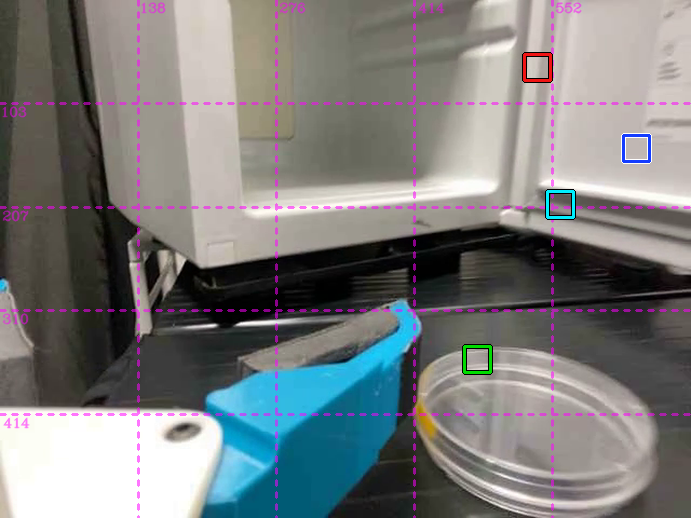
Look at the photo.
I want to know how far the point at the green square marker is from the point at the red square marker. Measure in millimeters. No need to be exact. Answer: Roughly 296 millimetres in a straight line.
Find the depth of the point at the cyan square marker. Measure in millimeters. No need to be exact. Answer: Roughly 419 millimetres.
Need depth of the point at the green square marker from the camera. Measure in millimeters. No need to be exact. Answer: Around 248 millimetres.
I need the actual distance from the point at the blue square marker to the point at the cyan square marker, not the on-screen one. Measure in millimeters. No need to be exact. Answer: Looks like 79 millimetres.
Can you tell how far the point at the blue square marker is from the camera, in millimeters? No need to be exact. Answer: Looks like 351 millimetres.
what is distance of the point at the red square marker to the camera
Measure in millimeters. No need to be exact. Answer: It's about 424 millimetres away.
